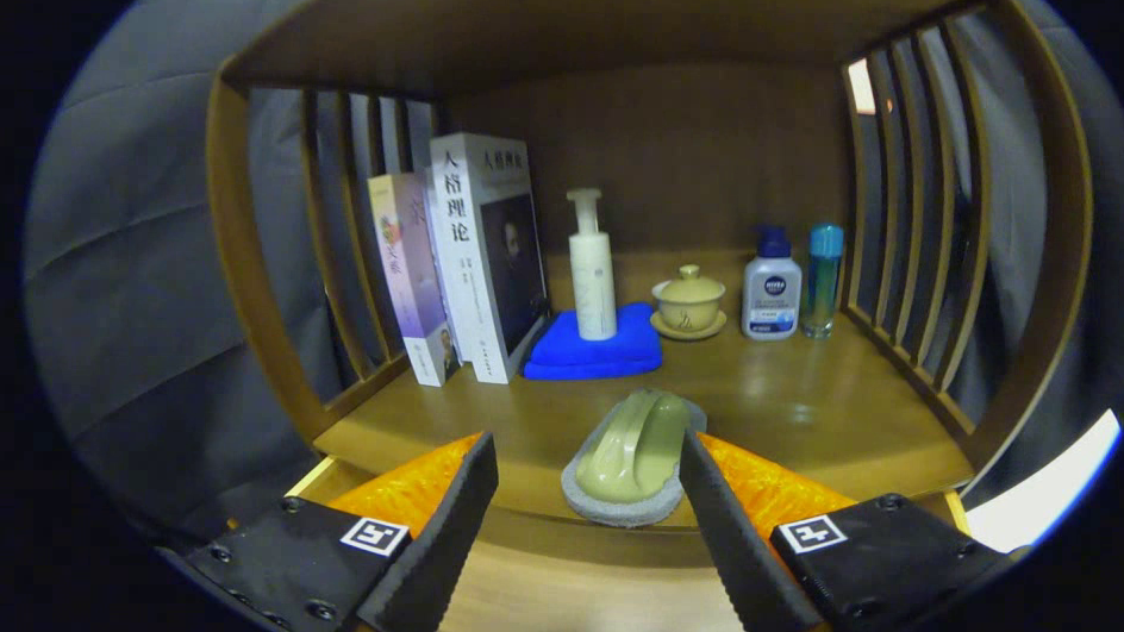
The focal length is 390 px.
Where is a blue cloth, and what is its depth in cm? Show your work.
Pixel: (567, 357)
Edge pixels: (532, 351), (657, 336)
Apparent size = √((657 − 532)² + (351 − 336)²) = 126 px
True size ≈ 12.8 cm
Distance from the camera = focal length × true size / apparent size = 390 × 12.8 / 126 = 39.6 cm
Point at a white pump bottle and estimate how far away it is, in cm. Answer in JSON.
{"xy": [588, 242], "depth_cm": 39.4}
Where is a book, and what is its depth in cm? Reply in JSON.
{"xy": [487, 224], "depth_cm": 34.1}
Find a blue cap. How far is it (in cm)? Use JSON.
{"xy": [826, 238], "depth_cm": 34.9}
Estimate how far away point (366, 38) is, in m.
0.202
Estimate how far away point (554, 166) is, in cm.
47.3
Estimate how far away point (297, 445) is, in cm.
61.0
